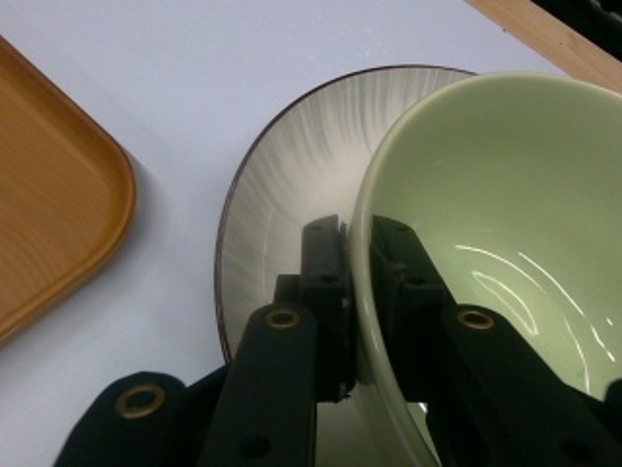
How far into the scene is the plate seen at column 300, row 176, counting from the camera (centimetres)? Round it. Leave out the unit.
15

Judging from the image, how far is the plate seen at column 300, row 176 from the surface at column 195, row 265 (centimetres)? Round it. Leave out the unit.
5

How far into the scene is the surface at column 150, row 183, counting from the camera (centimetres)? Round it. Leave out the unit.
15

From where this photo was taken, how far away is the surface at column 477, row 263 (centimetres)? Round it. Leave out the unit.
17

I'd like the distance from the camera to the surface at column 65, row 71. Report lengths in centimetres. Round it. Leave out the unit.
17

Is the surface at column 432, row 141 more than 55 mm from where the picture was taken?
yes

